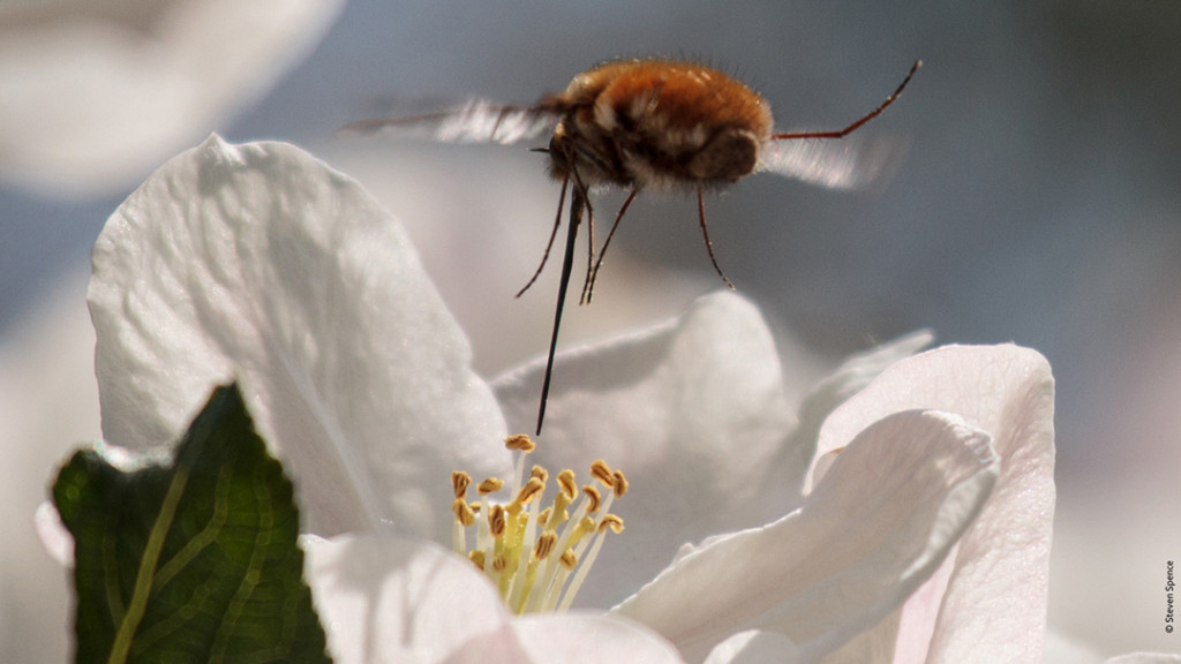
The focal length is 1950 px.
Tell me the distance between the camera and the bee fly near x=645, y=149.
1: 0.061 metres
2: 0.088 metres
-> 1
Measure how far the bee fly near x=645, y=149 and the spot at x=729, y=98 are from each other.
-> 0.003 metres
The spot at x=811, y=535 is how far from the spot at x=326, y=231?
-> 0.015 metres
Camera distance of the spot at x=326, y=231?
1: 0.073 metres
2: 0.037 metres
3: 0.052 metres
-> 3
